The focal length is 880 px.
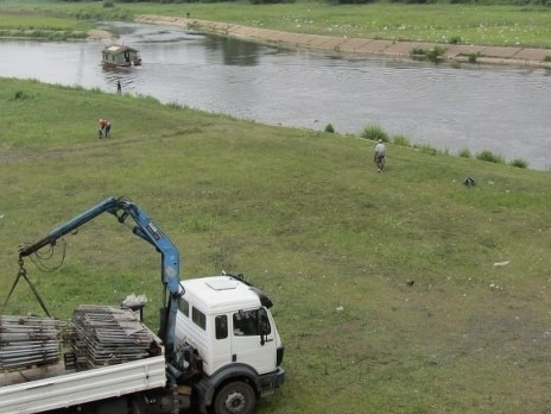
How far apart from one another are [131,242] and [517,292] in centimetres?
1081

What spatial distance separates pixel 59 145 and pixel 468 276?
23360mm

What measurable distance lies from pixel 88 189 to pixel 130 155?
226 inches

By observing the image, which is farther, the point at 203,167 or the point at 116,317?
the point at 203,167

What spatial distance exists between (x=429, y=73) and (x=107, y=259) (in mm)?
49408

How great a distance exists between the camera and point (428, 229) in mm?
25658

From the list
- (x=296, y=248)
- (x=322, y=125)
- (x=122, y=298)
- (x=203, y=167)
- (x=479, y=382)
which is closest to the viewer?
(x=479, y=382)

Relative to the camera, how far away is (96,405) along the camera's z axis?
14063mm

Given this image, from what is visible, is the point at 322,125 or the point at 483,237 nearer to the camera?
the point at 483,237

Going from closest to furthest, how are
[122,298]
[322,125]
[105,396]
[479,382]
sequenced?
[105,396] < [479,382] < [122,298] < [322,125]

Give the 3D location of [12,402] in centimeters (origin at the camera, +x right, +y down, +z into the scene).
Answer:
(-377, 280, 1314)

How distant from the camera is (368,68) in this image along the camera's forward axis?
242ft

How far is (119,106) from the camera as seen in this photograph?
4888cm

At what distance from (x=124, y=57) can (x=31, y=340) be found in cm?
6848

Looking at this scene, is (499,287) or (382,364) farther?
(499,287)

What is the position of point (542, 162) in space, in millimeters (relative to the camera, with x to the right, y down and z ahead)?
(11669, -1937, 38027)

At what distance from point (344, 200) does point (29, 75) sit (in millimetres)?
56236

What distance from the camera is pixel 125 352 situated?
557 inches

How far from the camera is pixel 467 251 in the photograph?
23.6 meters

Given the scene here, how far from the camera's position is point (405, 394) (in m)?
15.9

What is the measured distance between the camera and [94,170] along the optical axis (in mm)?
34366

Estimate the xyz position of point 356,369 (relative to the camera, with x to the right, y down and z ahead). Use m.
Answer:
(1.56, 3.10, 17.03)

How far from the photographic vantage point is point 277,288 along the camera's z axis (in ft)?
69.5
